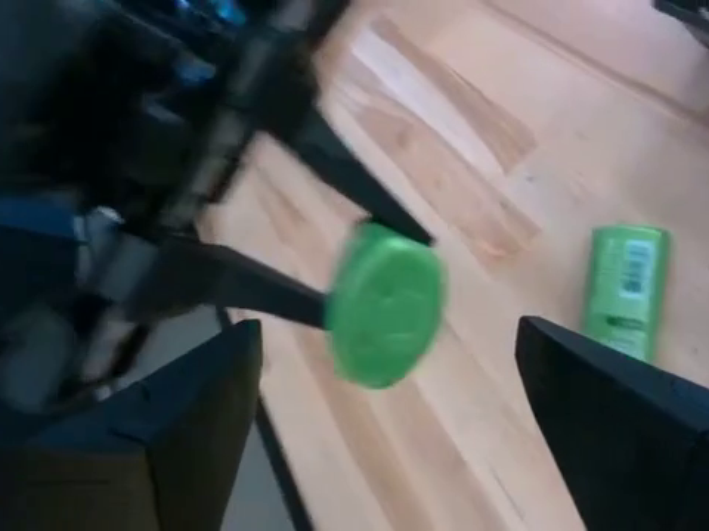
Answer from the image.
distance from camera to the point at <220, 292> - 6.1 inches
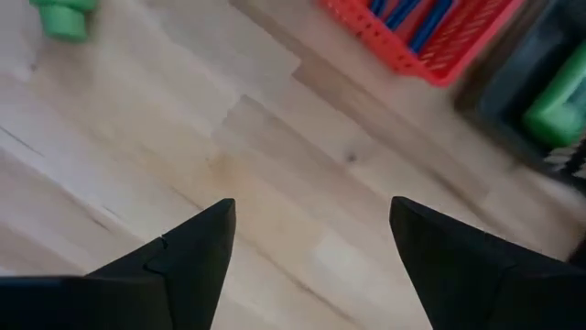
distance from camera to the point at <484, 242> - 2.8 inches
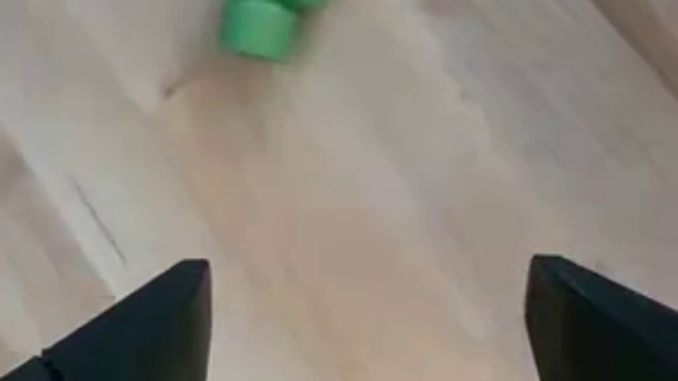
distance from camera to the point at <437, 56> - 9.0 inches
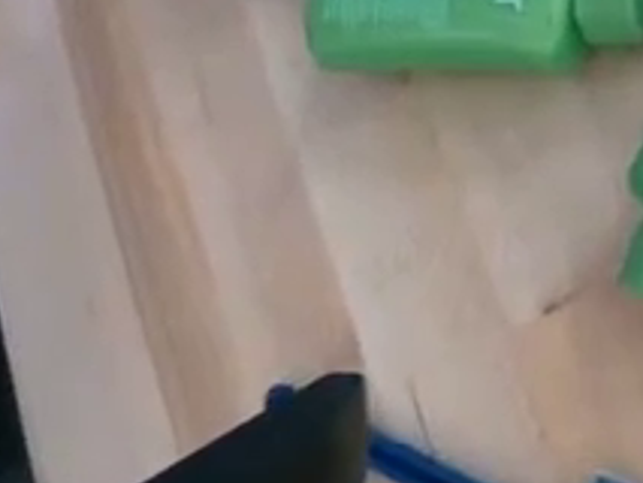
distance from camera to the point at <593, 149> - 9.8 inches
